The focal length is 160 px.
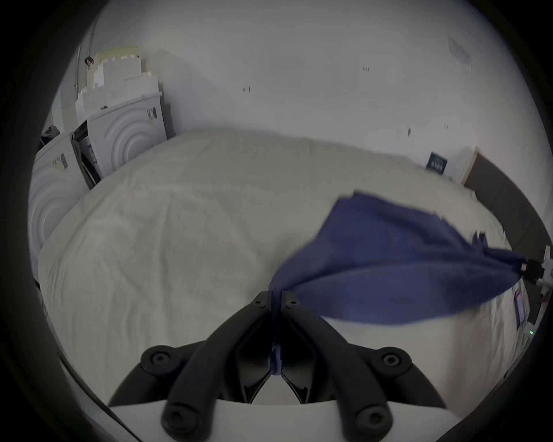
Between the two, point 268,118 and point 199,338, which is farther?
point 268,118

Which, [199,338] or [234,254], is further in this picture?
[234,254]

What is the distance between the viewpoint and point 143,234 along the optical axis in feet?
0.709

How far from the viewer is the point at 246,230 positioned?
23.2cm

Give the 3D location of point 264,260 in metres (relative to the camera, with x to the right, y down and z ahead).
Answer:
(-0.016, 0.049, 0.201)

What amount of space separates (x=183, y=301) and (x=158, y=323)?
0.147 ft

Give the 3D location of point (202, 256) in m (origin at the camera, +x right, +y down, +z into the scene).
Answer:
(-0.099, 0.047, 0.201)

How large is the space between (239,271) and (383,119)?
792mm

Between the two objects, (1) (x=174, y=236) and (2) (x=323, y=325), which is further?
(1) (x=174, y=236)

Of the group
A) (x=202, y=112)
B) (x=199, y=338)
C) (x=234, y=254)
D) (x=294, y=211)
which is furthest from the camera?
(x=202, y=112)

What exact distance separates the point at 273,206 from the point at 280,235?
0.060 m

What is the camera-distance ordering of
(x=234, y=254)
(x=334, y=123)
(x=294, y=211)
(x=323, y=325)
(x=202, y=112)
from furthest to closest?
(x=202, y=112) → (x=334, y=123) → (x=294, y=211) → (x=234, y=254) → (x=323, y=325)

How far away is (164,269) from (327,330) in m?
0.214

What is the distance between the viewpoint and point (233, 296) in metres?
0.169

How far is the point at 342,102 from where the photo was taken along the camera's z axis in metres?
0.534

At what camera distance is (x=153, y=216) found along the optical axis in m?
0.242

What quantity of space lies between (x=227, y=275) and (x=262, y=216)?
10.5 cm

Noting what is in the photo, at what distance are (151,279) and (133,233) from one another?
109mm

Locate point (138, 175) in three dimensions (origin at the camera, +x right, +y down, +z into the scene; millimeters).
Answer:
(-382, -128, 334)

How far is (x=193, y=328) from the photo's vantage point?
13.9 cm

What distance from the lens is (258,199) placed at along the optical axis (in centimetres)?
27.6

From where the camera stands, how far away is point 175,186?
295 millimetres

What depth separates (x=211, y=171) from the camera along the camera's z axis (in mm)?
333
